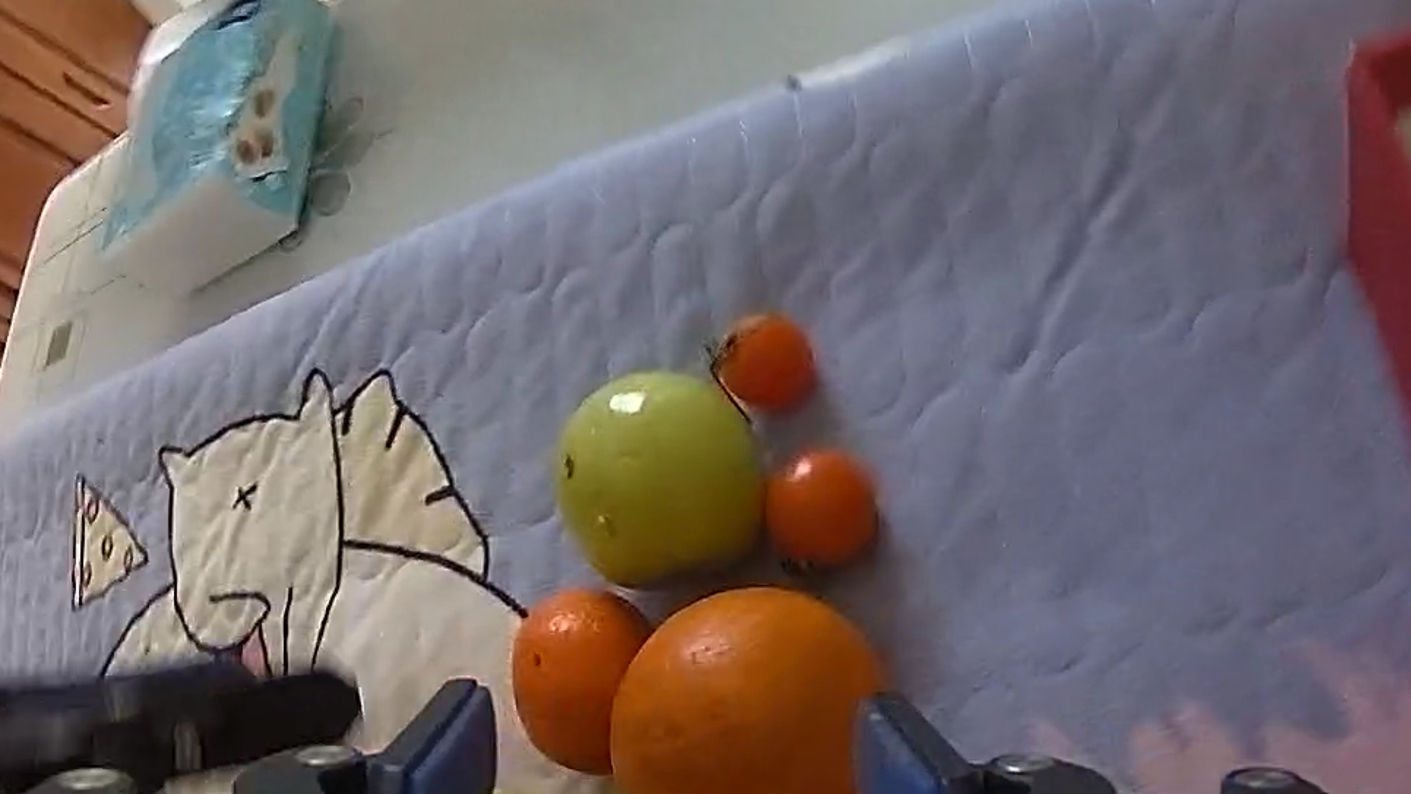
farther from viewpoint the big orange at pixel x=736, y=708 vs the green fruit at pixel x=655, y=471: the green fruit
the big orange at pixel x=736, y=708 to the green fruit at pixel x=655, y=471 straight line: 0.056 metres
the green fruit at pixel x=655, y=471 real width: 0.043 metres
